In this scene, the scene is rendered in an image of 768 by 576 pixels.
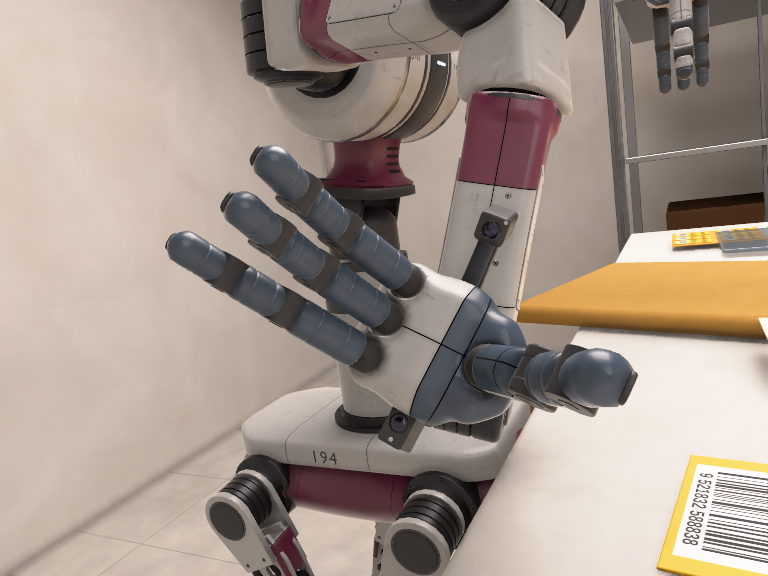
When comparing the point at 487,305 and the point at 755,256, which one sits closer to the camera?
the point at 487,305

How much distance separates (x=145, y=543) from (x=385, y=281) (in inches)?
72.35

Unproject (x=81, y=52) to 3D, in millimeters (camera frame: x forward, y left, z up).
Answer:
(2047, 1047, 815)

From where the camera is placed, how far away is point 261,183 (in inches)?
113.62

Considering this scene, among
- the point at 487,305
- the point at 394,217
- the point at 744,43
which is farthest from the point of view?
the point at 744,43

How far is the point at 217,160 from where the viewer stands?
2.620 metres

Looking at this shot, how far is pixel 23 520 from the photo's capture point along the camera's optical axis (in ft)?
5.864

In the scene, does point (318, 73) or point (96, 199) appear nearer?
point (318, 73)

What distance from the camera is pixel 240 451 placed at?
93.99 inches

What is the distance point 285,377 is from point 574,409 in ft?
9.341

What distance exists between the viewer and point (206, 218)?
2541 millimetres

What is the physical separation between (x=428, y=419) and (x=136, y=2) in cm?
248.0

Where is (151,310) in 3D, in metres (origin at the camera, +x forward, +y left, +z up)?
(2.255, 0.886, -0.086)

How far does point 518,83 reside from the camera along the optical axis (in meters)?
0.411

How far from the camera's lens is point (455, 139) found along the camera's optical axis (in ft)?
10.015

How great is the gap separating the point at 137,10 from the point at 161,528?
1886 mm

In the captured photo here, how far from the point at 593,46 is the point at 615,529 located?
277.3 cm

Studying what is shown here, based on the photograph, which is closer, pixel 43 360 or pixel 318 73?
pixel 318 73

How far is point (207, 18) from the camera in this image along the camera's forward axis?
2.612 meters

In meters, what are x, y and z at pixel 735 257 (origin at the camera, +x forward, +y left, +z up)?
(1.067, -0.634, 0.055)

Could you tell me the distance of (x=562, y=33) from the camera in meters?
0.452

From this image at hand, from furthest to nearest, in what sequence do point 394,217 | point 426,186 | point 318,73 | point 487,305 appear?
point 426,186 → point 394,217 → point 318,73 → point 487,305

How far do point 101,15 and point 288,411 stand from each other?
5.822ft
